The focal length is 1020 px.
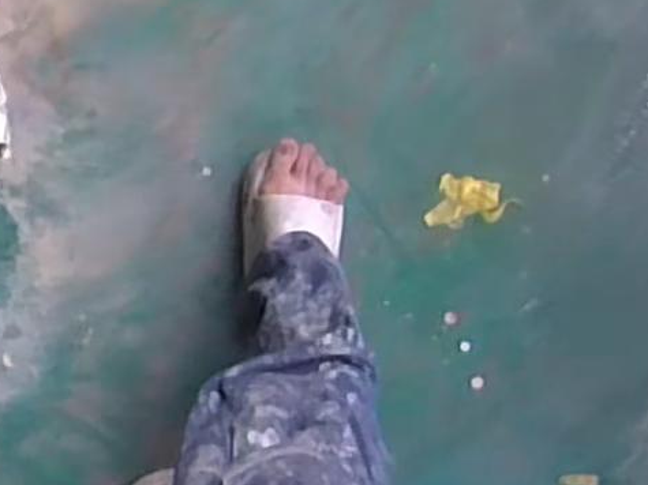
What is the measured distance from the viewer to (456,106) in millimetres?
1238

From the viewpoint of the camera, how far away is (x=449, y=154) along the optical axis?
4.035ft

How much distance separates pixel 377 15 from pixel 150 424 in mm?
559

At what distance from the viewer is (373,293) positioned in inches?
48.76

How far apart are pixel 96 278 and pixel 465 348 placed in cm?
45.3

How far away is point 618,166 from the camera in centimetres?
122.0

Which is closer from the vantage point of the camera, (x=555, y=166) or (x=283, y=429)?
(x=283, y=429)

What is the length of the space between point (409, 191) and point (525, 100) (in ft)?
0.589

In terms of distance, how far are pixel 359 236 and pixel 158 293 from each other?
0.821 feet

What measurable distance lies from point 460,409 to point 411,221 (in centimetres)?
24.2

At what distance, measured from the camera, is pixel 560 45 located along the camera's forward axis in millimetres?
1233

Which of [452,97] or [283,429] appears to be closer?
[283,429]

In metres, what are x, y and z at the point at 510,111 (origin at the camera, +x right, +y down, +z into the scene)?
(0.227, -0.160, 1.236)

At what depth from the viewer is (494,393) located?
1.254 metres

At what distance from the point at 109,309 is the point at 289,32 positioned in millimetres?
395

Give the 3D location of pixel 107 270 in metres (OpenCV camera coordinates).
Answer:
(-0.258, 0.033, 1.217)

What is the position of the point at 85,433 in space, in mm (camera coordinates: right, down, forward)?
(-285, 228, 1223)

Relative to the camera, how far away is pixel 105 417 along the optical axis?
1.227 meters

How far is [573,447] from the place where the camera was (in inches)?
49.06

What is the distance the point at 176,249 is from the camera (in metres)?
1.219

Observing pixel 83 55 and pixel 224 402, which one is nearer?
pixel 224 402
